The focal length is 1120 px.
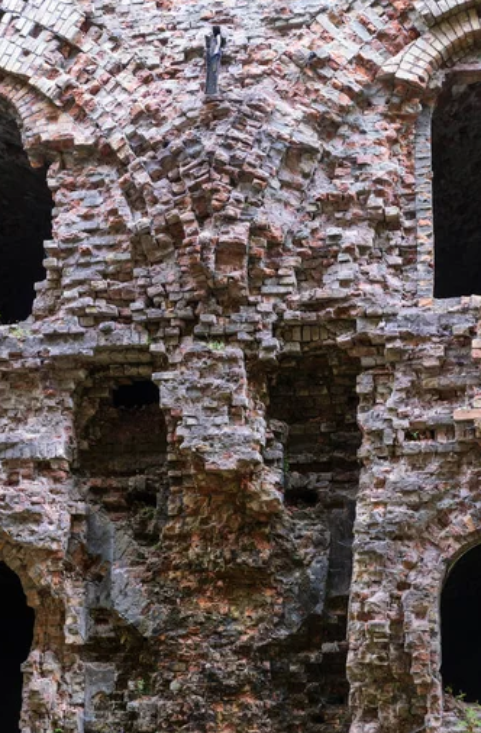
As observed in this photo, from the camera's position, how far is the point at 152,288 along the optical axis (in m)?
8.94

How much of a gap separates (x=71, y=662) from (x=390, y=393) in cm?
320

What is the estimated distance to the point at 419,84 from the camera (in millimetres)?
9187

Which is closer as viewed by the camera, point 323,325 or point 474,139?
point 323,325

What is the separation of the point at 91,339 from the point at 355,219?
2.32 meters

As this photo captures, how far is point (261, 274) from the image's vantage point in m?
8.83

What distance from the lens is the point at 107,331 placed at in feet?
29.2

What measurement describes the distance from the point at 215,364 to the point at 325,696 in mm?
2632

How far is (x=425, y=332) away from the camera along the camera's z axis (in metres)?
8.52

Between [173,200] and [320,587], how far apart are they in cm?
329

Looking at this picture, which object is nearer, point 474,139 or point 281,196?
point 281,196

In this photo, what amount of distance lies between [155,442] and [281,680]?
2.18 m

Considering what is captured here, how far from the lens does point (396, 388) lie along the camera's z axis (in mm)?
8466

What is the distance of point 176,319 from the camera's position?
8.83 metres

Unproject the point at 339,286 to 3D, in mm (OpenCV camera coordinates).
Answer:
(777, -629, 8758)

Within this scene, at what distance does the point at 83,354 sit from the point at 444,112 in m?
4.00

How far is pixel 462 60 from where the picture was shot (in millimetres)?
9333

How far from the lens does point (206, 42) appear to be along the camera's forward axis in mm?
9323

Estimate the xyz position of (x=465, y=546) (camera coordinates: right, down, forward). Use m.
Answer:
(1.63, 1.30, 8.03)

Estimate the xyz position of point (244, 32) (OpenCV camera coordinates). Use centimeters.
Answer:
(3, -282, 951)

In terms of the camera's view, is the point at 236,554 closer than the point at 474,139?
Yes
